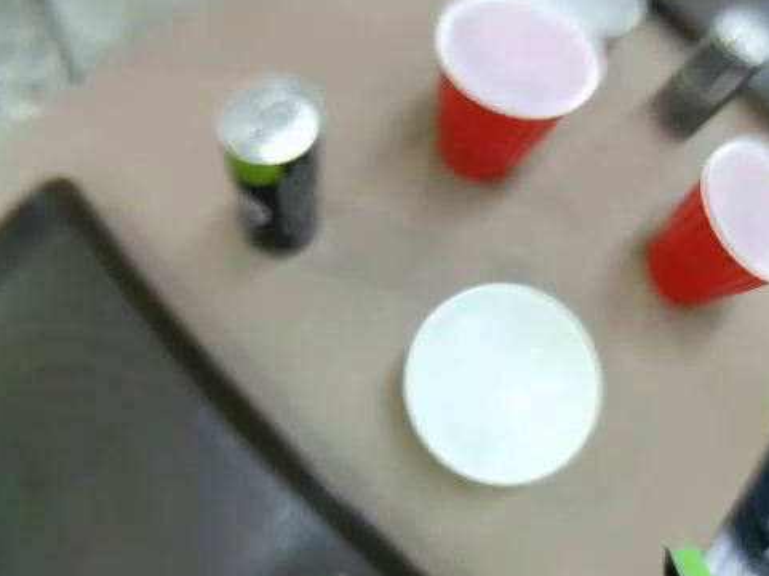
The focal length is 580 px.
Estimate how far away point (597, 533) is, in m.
0.366
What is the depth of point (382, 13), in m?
0.410
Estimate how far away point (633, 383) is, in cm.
39.0
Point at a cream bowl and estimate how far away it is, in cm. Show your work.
Pixel: (502, 383)
Endpoints: (502, 284), (502, 485)
Apparent size = 485 − 284 = 201 px
True size ≈ 12.7 cm
Depth = focal length × true size ÷ apparent size = 580 × 12.7 ÷ 201 = 36.6 cm
